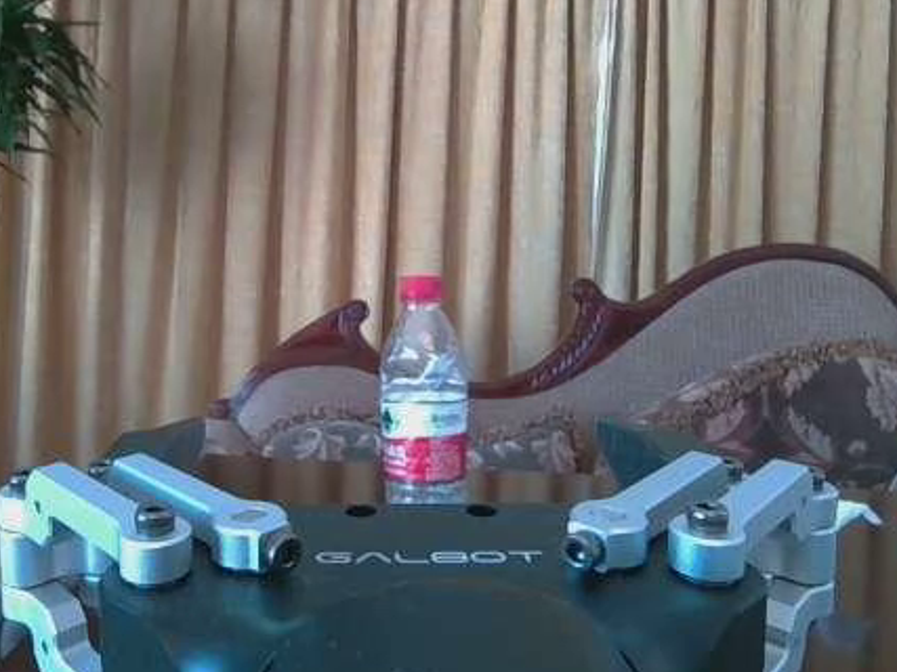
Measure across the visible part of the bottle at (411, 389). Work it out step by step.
Physical size ≈ 6.3 cm
Edge pixels: (380, 391), (466, 388)
Size in the image = √((466 - 380)² + (391 - 388)²) = 86 px
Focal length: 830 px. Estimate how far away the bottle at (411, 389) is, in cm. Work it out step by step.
Depth = focal length · physical size / size in the image = 830 · 6.3 / 86 = 60.8 cm
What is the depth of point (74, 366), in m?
2.61
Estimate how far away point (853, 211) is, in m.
2.55
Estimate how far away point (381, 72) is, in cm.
257.3
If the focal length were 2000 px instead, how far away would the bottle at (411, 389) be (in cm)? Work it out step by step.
Depth = focal length · physical size / size in the image = 2000 · 6.3 / 86 = 146.5 cm
